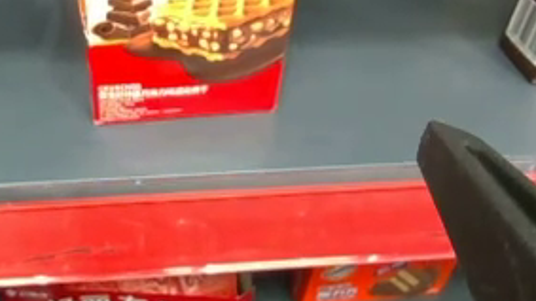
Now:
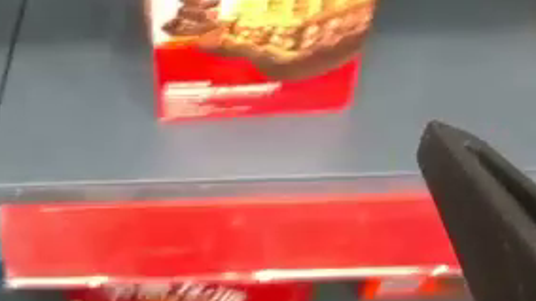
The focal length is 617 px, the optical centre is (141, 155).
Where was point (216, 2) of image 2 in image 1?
[145, 6]
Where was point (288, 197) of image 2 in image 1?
[219, 193]
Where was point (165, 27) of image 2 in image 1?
[96, 30]
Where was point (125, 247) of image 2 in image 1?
[61, 246]
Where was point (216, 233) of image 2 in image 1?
[151, 230]
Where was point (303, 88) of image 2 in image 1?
[231, 90]
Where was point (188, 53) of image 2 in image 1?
[119, 57]
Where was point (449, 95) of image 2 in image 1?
[368, 97]
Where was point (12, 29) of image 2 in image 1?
out of view
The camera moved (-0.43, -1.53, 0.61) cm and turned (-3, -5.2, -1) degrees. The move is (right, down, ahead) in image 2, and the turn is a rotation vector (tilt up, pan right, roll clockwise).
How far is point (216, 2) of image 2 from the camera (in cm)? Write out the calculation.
In image 1: (145, 6)
Lens distortion: small
Corrected for the turn = (145, 6) rotated by (3, 5.2, 1) degrees = (205, -29)
Parallax in y = -29 − 2 = -31 px
Pixels from centre = -29 − 155 = -184 px
Depth = (focal length × move down − pixels from centre × move ahead) / parallax = (617 × (-1.53) − (-184) × 0.61) / (-31) = (-944.01 − (-112.24)) / (-31) = -831.77 / (-31) = 26.8 cm
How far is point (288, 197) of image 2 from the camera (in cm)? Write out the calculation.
In image 1: (219, 193)
Lens distortion: small
Corrected for the turn = (219, 193) rotated by (3, 5.2, 1) degrees = (276, 163)
Parallax in y = 163 − 197 = -34 px
Pixels from centre = 163 − 155 = 8 px
Depth = (focal length × move down − pixels from centre × move ahead) / parallax = (617 × (-1.53) − 8 × 0.61) / (-34) = (-944.01 − 4.88) / (-34) = -948.89 / (-34) = 27.9 cm
